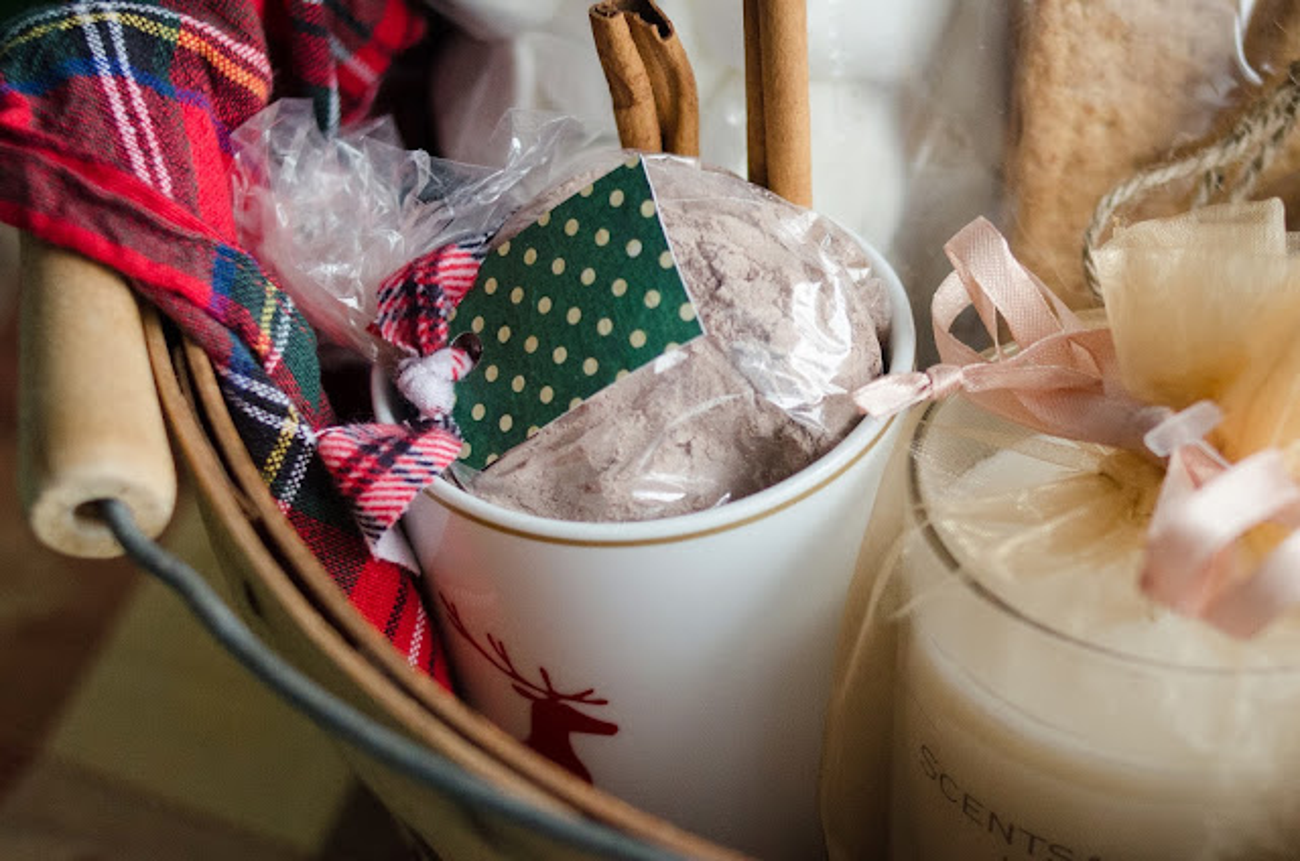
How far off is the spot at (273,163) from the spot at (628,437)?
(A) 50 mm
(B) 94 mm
(B)
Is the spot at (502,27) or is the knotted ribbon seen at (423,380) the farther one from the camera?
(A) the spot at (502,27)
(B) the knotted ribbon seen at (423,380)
(A)
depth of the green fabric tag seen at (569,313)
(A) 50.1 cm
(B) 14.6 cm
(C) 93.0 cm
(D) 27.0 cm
(D)
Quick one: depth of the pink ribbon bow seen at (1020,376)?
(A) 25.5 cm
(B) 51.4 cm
(A)
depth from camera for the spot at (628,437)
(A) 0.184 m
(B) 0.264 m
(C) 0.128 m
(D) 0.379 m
(B)
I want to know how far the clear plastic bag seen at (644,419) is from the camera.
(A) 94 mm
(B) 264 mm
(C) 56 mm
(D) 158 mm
(B)
